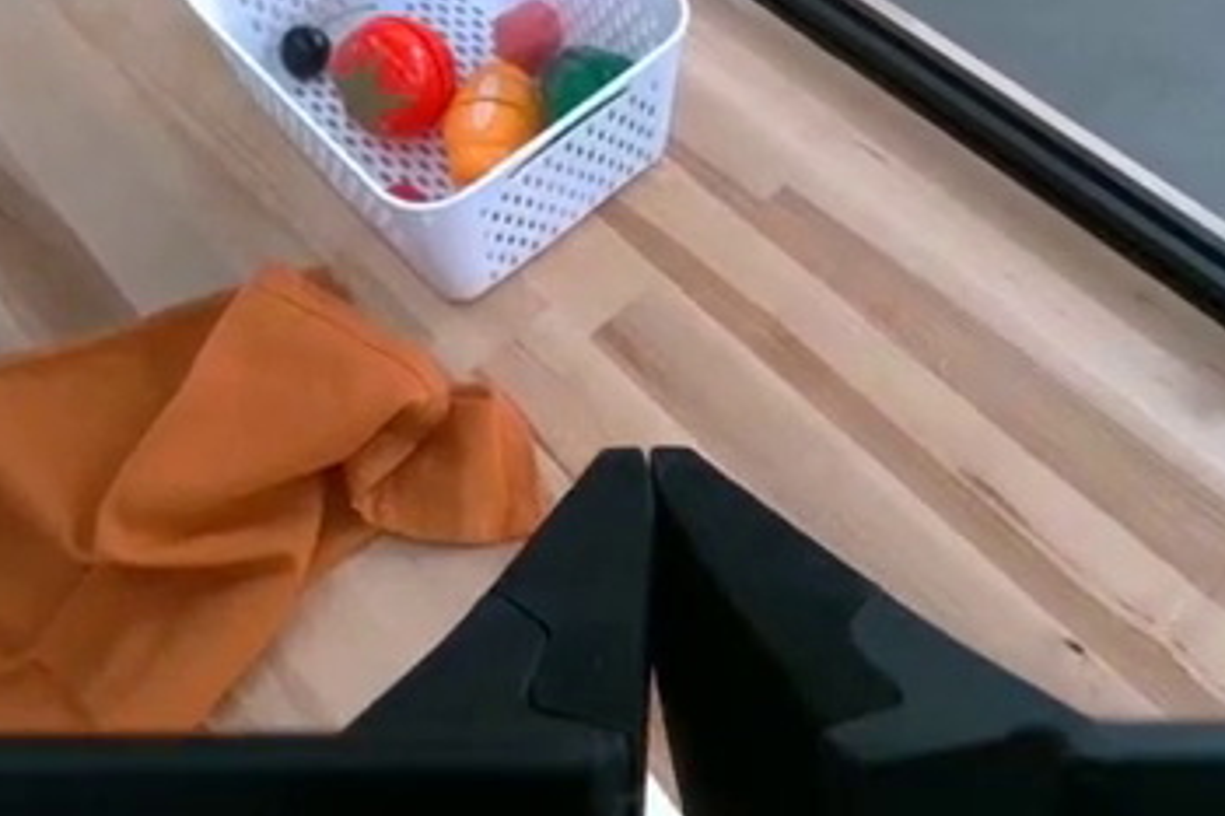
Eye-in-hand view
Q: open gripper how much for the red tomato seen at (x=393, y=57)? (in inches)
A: 2.1
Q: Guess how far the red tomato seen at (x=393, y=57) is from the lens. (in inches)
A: 19.3
